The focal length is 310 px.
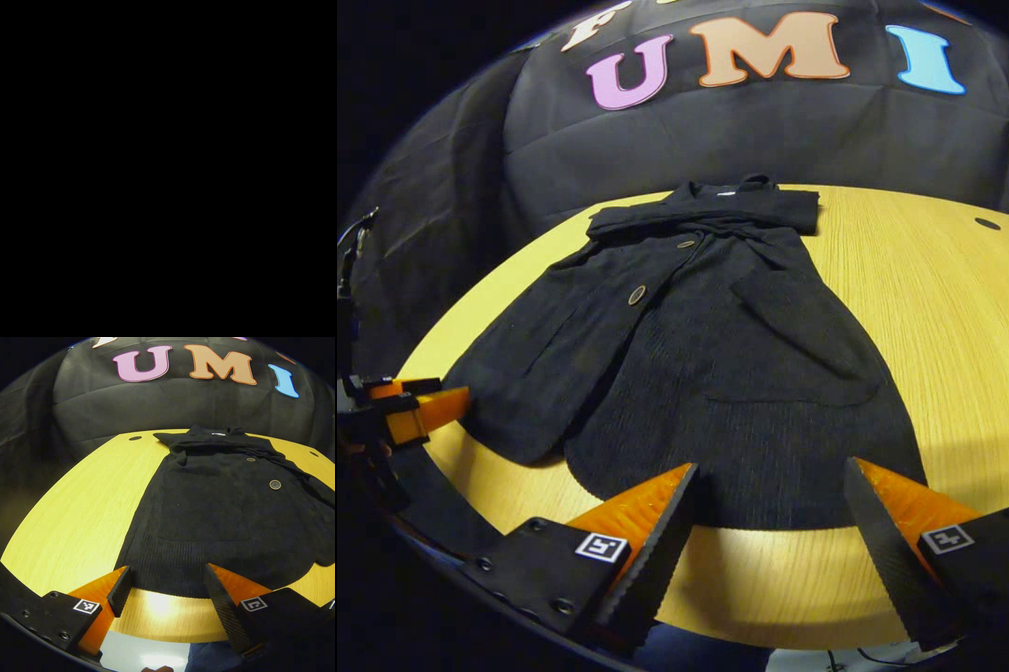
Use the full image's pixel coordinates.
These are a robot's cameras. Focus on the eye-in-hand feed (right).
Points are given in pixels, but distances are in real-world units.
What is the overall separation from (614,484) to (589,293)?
0.755 feet

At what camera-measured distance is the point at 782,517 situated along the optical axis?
12.0 cm

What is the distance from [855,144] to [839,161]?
0.210 ft

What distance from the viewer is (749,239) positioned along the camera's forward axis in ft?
1.097

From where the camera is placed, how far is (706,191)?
59.0cm

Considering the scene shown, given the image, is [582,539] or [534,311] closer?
[582,539]

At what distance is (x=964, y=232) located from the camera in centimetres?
29.0

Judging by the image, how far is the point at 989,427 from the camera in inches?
4.10

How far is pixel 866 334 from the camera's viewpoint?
0.622ft

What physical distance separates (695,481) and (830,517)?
71 mm

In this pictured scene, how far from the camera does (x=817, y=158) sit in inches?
21.42

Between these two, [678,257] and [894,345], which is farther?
[678,257]

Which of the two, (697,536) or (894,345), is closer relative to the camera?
(697,536)

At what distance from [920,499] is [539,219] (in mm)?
1168

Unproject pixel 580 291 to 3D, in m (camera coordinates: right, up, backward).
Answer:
(-0.108, 0.058, -0.341)

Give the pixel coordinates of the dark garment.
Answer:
[695, 372]

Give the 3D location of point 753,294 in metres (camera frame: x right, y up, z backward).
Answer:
(0.067, 0.041, -0.251)

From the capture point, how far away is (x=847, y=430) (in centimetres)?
14.5
